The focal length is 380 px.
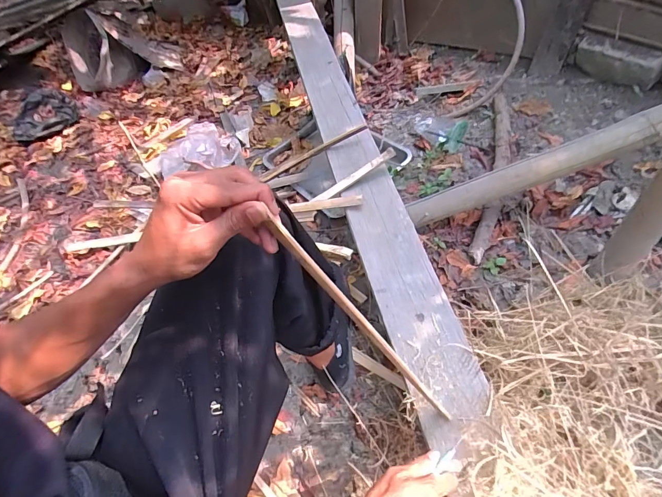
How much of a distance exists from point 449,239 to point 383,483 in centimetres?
62.8

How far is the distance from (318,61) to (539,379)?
100.5 centimetres

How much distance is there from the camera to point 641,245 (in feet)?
2.398

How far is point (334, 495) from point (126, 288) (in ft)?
1.768

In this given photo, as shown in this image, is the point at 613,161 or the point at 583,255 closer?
the point at 583,255

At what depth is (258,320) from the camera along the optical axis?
0.364 meters

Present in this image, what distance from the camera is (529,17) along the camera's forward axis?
1173 millimetres

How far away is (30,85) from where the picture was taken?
1.747 m

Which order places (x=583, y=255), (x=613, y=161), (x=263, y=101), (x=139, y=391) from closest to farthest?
(x=139, y=391), (x=583, y=255), (x=613, y=161), (x=263, y=101)

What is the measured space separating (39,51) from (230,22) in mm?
1133

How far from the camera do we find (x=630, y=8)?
0.990m

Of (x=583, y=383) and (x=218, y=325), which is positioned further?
(x=583, y=383)

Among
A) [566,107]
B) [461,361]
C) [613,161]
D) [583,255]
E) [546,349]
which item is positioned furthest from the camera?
[566,107]

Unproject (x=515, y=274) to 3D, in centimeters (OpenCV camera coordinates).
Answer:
(40.2, 5.6, 86.8)

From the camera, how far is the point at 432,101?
4.081 feet

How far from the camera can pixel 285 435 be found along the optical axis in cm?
71.0

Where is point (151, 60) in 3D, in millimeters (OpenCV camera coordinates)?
(-920, -955, 1859)

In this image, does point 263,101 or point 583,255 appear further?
point 263,101

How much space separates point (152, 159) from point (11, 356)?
118.9 centimetres

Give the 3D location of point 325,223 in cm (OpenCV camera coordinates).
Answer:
(-1.9, -6.7, 102.4)

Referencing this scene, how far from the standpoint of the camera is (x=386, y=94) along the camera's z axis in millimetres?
1347

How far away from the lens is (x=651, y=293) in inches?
29.82

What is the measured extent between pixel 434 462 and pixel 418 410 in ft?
0.318
